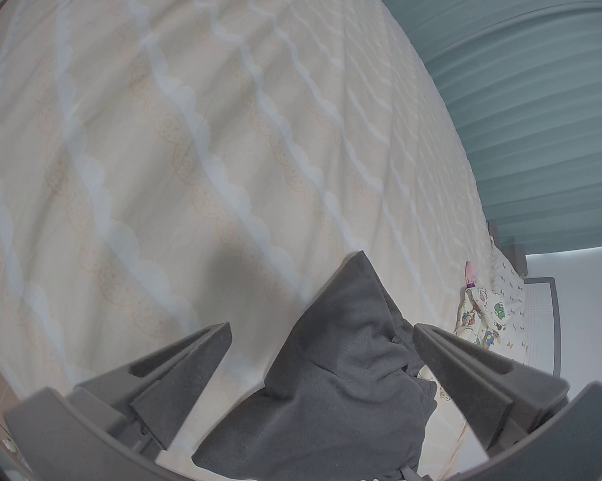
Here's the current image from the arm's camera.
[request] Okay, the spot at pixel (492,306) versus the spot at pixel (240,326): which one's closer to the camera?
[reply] the spot at pixel (240,326)
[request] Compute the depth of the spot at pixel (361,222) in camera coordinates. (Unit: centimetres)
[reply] about 21 cm
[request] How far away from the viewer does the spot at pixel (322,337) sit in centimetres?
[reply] about 15 cm
